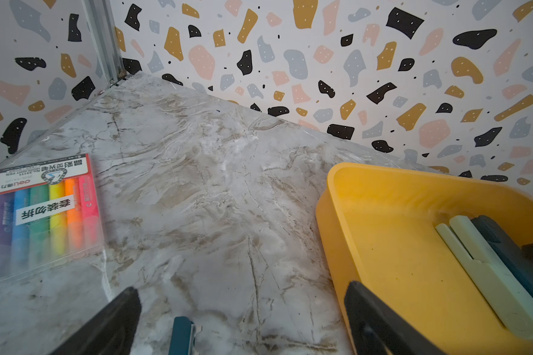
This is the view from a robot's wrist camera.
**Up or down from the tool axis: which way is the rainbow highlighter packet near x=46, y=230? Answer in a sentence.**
For pointing at the rainbow highlighter packet near x=46, y=230, the required vertical shift in the end effector's frame is down.

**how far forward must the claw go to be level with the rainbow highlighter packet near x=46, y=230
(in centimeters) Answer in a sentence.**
For the fingertips to be even with the rainbow highlighter packet near x=46, y=230, the arm must advance 10.2 centimeters.

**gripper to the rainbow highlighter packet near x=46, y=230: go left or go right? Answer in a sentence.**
With respect to the fingers, the rainbow highlighter packet near x=46, y=230 is located on the left.

